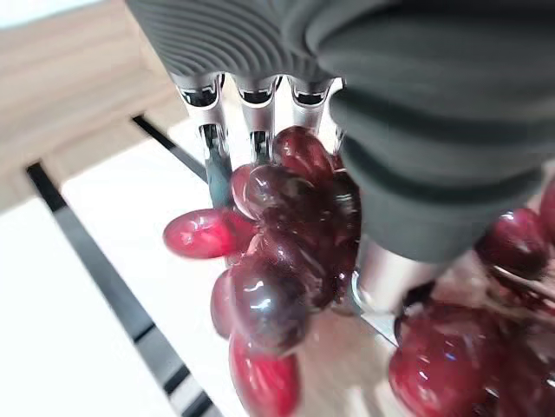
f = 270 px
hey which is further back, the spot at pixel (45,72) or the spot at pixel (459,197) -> The spot at pixel (45,72).
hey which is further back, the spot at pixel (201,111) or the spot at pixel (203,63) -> The spot at pixel (201,111).
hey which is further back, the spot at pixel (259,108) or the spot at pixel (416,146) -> The spot at pixel (259,108).
